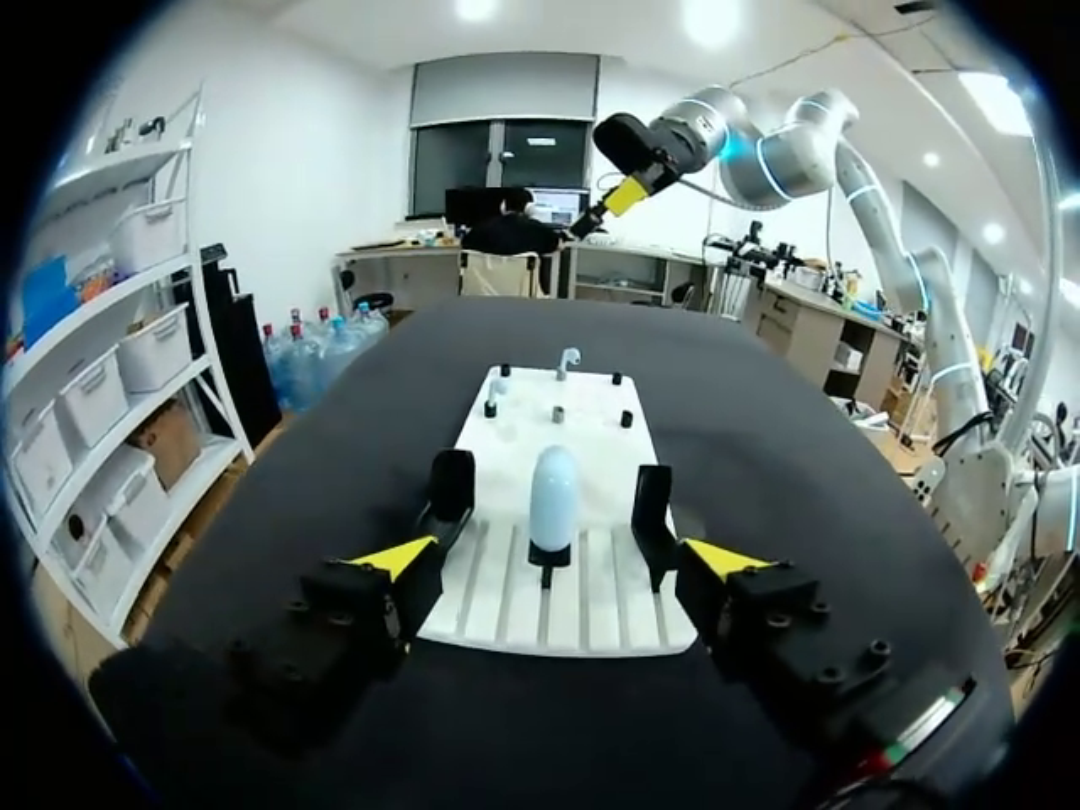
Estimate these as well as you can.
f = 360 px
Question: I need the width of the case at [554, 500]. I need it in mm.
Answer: Around 23mm across.

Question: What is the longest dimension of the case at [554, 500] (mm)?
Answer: It measures roughly 54mm.

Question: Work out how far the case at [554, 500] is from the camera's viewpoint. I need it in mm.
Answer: The depth is 168mm.

